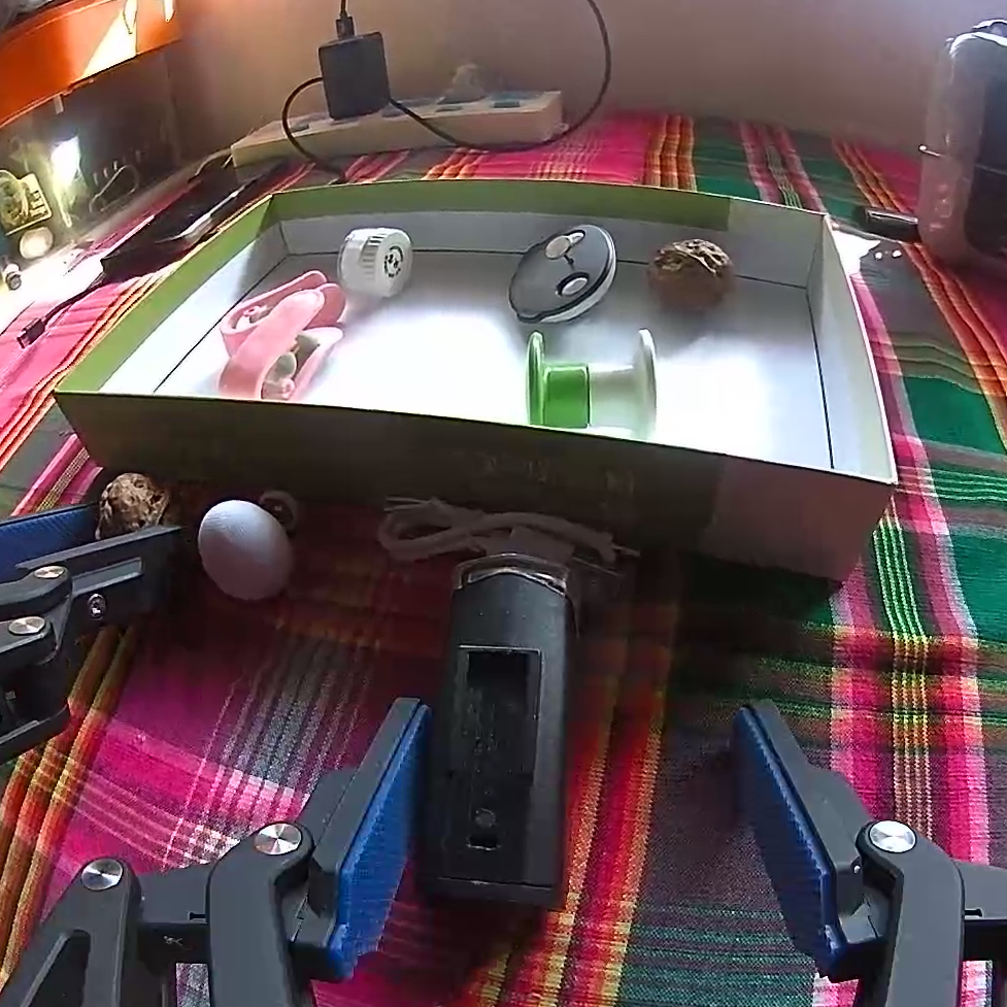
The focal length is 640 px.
Question: A bar sliding in from the right side of the image would reach which one last, the black lighter or the walnut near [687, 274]?
Answer: the black lighter

Question: Suppose the walnut gets towed away from the black lighter. Which side of the walnut is at the back, right or left?
Answer: left

Question: Suppose the photo fades out column by column, beginning on the left. Is the box near [763, 461] gone before the middle of the picture?
Answer: no

Question: Which side edge, left or right, would the box near [763, 461] leave the frame through if it took the longest horizontal path out?
Answer: left

Question: Would a camera move just long enough to touch the black lighter be too short to touch the walnut?
Answer: yes

